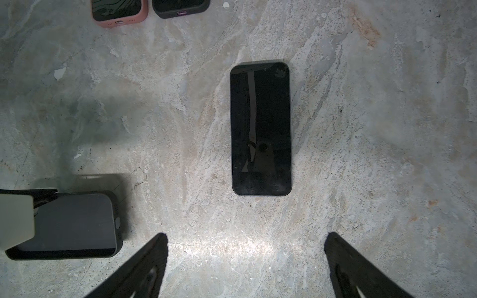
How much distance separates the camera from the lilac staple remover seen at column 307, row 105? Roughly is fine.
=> I don't see a lilac staple remover.
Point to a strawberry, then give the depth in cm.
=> I can't spot any strawberry.
Point to any case, then give the depth in cm.
=> column 69, row 226, 22 cm
